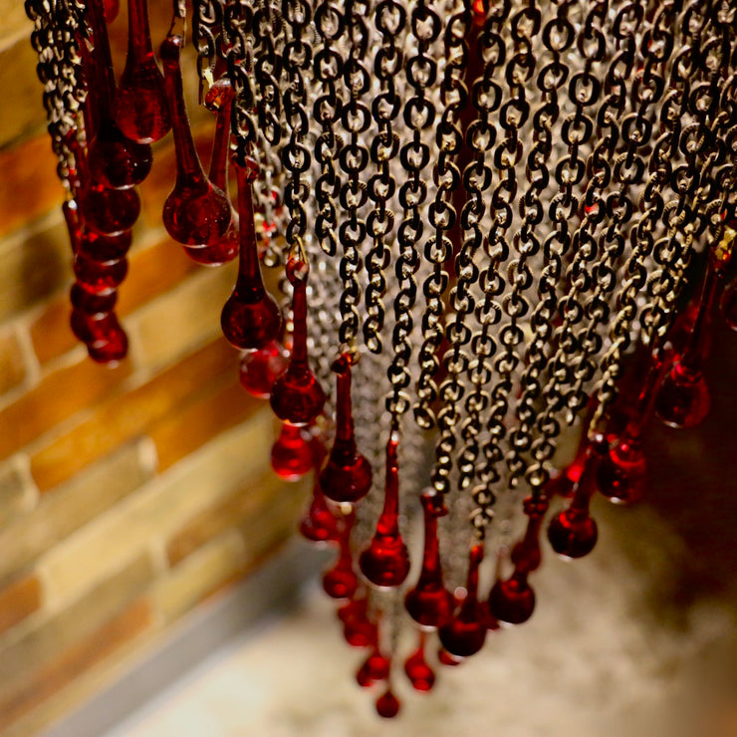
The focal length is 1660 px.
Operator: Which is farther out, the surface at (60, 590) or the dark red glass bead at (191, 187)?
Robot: It's the surface at (60, 590).
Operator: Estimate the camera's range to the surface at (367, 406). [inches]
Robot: Close to 25.2 inches.
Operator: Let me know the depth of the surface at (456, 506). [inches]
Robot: 27.3 inches.
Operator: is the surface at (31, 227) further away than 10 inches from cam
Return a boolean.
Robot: true
